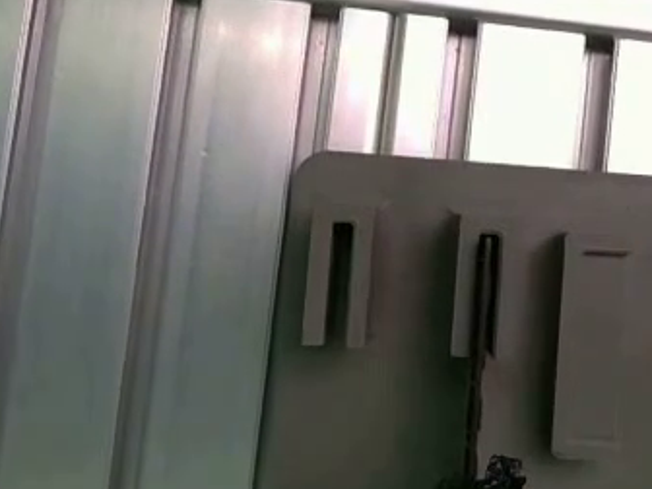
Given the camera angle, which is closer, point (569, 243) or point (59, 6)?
point (569, 243)

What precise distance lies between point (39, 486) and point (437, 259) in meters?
0.127

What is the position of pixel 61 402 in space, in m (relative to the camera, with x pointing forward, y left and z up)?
(0.227, 0.072, -0.043)

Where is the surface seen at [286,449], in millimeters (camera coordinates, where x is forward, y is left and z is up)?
(216, 10, -55)

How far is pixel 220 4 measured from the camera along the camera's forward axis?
0.723 ft

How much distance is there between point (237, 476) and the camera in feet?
0.728

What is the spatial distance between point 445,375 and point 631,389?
0.051 m

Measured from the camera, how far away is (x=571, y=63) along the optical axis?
210 millimetres

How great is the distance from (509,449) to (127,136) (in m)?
0.137

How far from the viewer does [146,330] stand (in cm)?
22.4

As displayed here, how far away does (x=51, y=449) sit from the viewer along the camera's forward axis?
0.228 m

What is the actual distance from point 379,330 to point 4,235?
0.108 meters

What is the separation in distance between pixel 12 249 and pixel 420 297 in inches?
4.52

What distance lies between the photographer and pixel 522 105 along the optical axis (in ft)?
0.693

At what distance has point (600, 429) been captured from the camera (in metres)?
0.196

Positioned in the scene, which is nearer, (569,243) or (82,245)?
(569,243)

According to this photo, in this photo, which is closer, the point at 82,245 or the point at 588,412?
the point at 588,412

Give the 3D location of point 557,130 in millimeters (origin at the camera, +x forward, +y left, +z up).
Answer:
(210, -66, 32)

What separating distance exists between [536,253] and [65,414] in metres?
0.138

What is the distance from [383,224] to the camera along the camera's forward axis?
0.209 m

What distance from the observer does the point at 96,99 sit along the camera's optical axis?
0.224 metres
